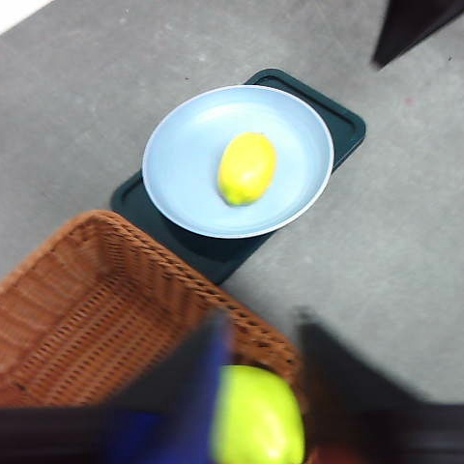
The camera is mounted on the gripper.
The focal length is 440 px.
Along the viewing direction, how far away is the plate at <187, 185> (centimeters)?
About 48.0 cm
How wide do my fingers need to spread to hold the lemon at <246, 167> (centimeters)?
About 5.5 cm
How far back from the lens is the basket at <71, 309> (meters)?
About 0.416 m
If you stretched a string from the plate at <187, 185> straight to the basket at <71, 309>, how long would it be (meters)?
About 0.171 m
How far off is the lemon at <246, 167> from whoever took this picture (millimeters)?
About 426 mm
